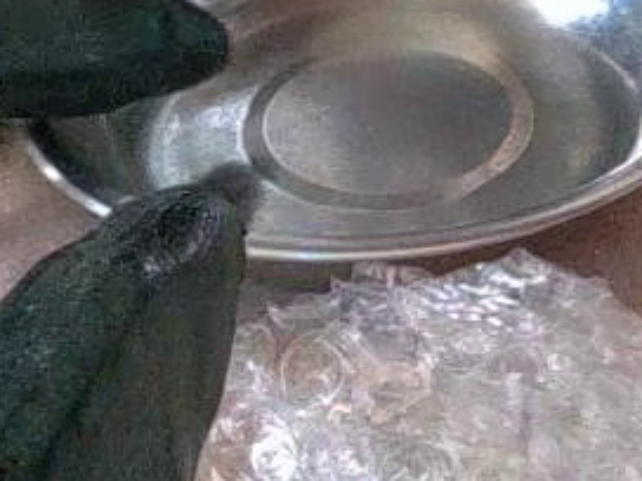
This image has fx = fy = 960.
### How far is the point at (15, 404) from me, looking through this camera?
6.6 cm

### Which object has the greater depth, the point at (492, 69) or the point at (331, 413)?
the point at (492, 69)

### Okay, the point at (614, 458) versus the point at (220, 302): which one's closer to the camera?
the point at (220, 302)

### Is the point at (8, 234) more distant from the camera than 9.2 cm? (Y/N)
Y

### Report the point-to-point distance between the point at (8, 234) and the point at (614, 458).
15.2 cm

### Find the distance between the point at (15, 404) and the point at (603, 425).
7.8 cm

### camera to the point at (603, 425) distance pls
11.9 cm

